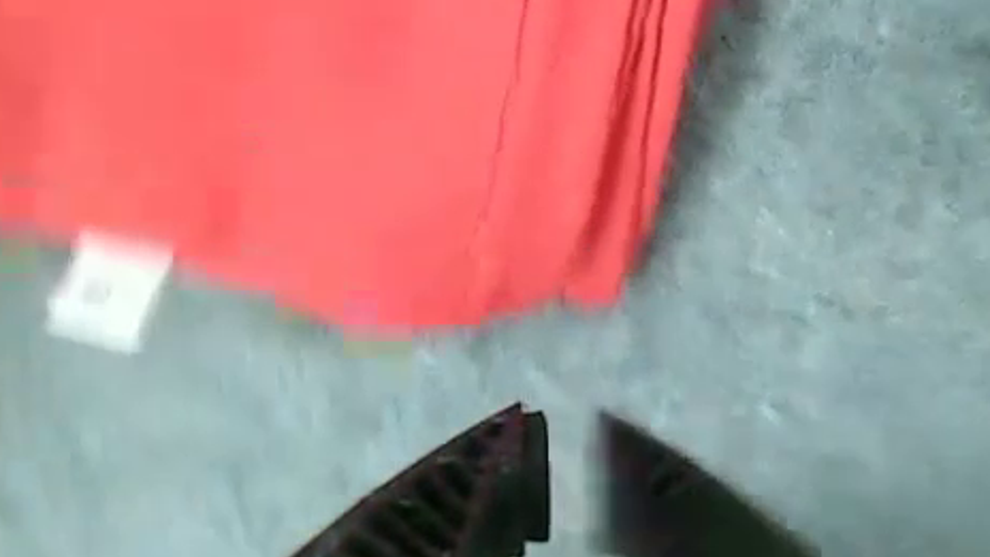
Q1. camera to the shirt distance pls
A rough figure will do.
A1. 18 cm.

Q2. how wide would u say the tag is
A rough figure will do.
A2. 2 cm.

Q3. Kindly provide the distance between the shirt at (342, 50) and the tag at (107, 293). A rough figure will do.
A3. 7 cm.

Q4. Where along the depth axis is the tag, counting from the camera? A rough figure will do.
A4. 20 cm.

